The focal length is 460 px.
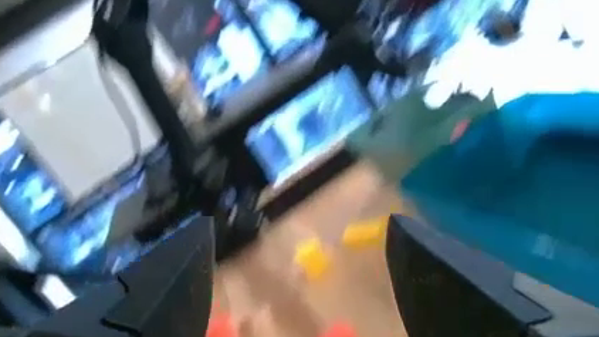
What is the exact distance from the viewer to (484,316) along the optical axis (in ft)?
0.229

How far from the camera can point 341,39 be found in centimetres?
56.2

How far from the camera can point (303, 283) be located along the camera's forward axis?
563 millimetres

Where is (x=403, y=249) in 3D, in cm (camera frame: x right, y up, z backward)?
(2.1, -1.6, -9.7)

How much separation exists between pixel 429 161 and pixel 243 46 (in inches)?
94.28

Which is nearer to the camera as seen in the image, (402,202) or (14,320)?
(402,202)

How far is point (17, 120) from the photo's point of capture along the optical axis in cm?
298.5

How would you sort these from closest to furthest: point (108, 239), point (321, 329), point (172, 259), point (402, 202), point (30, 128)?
point (172, 259), point (321, 329), point (402, 202), point (108, 239), point (30, 128)

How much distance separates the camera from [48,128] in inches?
119.30

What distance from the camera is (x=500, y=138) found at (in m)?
0.516

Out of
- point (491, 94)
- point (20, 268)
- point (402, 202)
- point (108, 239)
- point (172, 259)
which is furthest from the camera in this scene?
point (108, 239)

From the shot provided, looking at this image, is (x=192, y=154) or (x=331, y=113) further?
(x=331, y=113)

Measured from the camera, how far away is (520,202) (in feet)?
1.534

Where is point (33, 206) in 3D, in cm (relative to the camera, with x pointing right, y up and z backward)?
(-191.0, -27.7, -315.5)

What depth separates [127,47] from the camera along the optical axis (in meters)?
0.650

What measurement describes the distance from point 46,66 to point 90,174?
2.599 ft

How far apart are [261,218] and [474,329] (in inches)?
28.57

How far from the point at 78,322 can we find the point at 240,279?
0.625 metres

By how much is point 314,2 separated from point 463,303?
0.531m

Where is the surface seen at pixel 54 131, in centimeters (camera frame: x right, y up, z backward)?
(-169.4, 25.4, -304.2)

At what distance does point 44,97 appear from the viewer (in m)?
2.988

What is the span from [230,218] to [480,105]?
0.434m

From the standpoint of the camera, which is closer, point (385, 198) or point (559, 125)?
point (559, 125)
